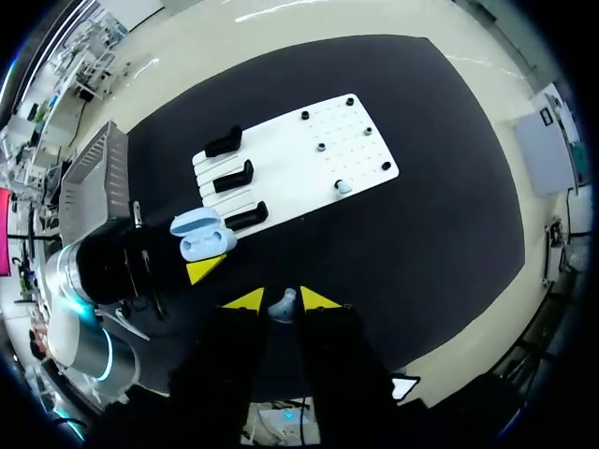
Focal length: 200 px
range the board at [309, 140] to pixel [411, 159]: 17 cm
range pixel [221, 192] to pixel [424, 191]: 31 cm
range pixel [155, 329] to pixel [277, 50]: 64 cm
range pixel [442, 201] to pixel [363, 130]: 18 cm
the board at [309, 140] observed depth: 28 cm
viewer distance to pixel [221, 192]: 27 cm
